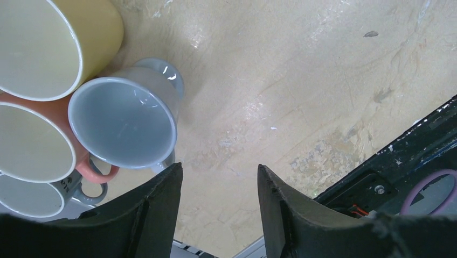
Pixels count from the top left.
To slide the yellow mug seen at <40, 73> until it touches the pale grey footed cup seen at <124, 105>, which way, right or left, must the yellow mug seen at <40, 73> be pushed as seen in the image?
Right
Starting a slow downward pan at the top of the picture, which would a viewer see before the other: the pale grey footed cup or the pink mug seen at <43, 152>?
The pale grey footed cup
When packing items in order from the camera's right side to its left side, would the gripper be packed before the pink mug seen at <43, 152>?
Yes
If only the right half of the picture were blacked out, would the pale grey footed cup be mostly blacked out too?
No
